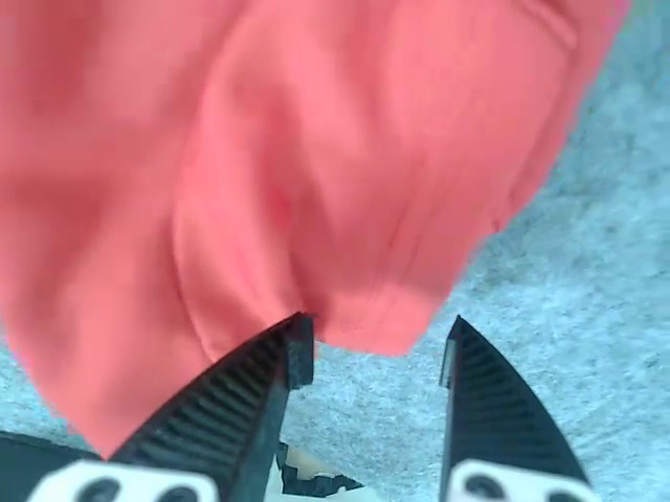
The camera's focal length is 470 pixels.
Input: ok so the spot at <474, 258> and the spot at <503, 136>, which one is further away from the camera in this shot
Output: spot at <474, 258>
Input: Camera-to-spot at <460, 306> range? Measure in inches. Digits only.
Output: 5.6
Input: Given the spot at <527, 84> and the spot at <231, 473>, return the one closer to the camera.
Output: spot at <231, 473>
Input: Checking: how far is the spot at <505, 476> from my camera right now? Measure in inches. Digits only.
Output: 3.0
Input: What depth does the camera see the spot at <561, 40> at? Measure in inches. Digits only.
Output: 3.9
